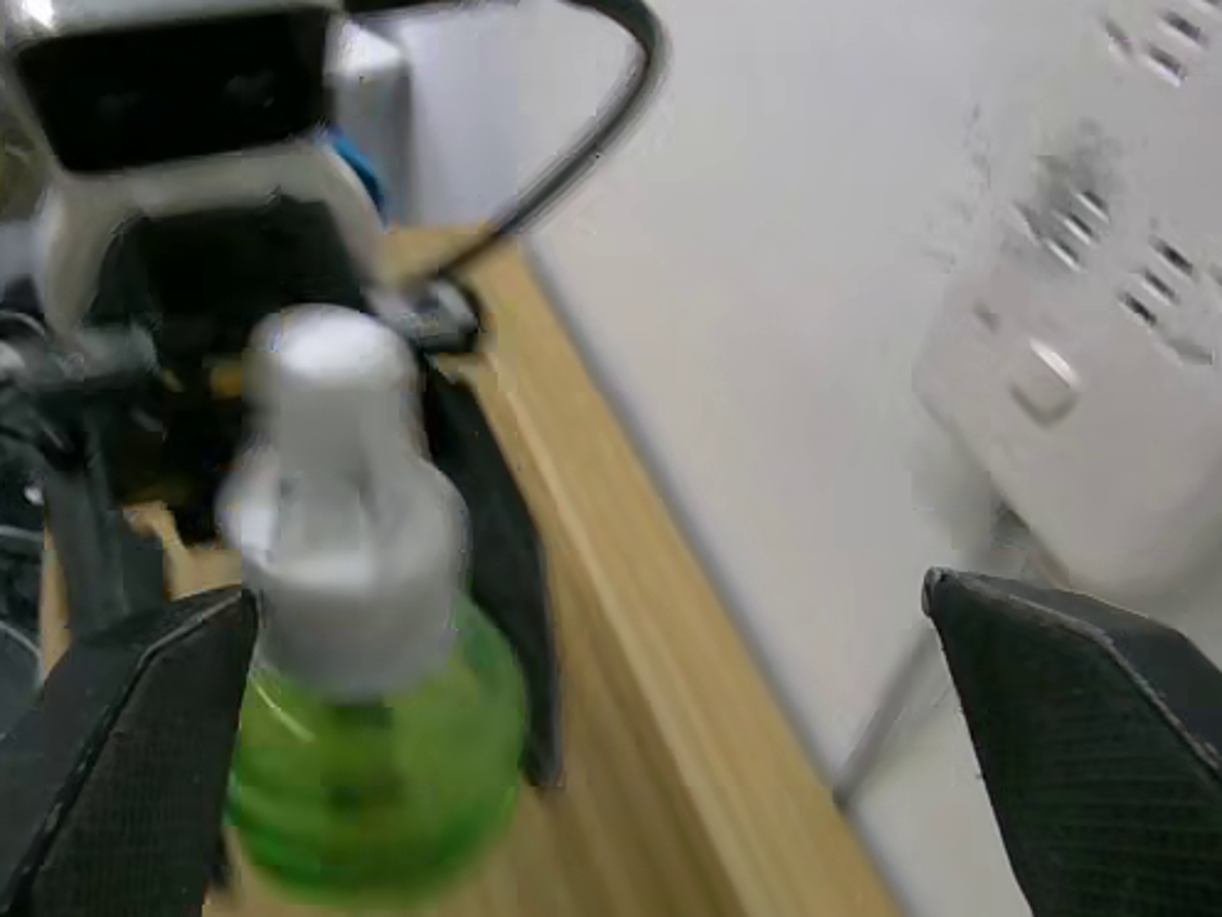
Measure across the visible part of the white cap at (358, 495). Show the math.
Physical span ≈ 2.6 cm
Edges: (224, 535), (437, 473)
Span in pixels = √((437 − 224)² + (535 − 473)²) = 222 px
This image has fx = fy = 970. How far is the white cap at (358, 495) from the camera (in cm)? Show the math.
Depth = focal length × physical span ÷ span in pixels = 970 × 2.6 ÷ 222 = 11.4 cm
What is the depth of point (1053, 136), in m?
0.21
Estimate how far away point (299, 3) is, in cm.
12.7
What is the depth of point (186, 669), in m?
0.08
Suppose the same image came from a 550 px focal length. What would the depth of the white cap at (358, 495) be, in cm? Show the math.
Depth = focal length × physical span ÷ span in pixels = 550 × 2.6 ÷ 222 = 6.4 cm
